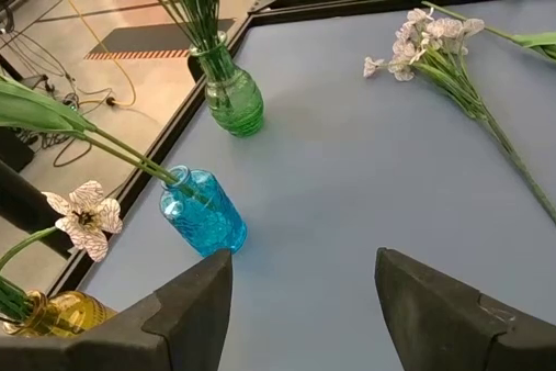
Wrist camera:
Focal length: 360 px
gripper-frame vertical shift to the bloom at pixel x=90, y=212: down 3.7 cm
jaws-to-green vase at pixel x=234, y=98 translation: left 6.2 cm, up 2.3 cm and forward 38.3 cm
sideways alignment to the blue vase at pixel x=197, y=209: left 8.3 cm
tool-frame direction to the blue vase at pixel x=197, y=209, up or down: down
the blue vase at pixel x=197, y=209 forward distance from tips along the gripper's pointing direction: 22.1 cm
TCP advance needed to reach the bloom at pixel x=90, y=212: 13.3 cm
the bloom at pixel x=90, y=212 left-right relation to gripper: left
